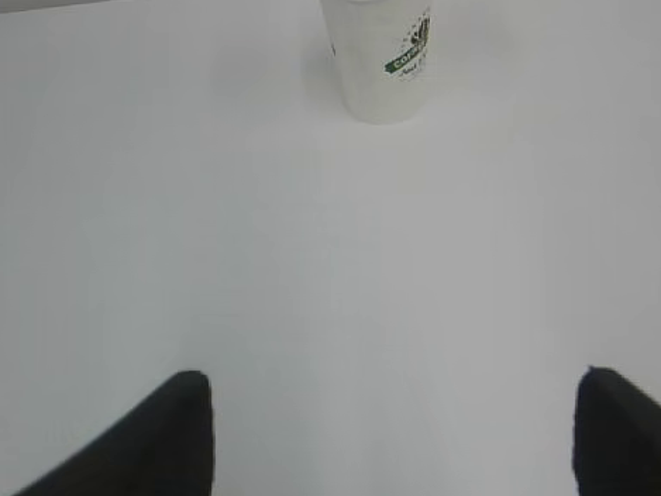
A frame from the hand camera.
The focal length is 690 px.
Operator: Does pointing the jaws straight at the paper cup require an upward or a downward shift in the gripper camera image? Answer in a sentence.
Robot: Per the wrist feed, pointing the jaws at the paper cup needs a move up.
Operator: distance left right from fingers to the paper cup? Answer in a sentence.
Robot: The lateral offset of the paper cup from the gripper fingertips is 7 millimetres left.
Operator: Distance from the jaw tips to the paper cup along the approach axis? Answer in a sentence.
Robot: The paper cup lies ahead of the gripper tips, along the gripper axis, by 338 millimetres.
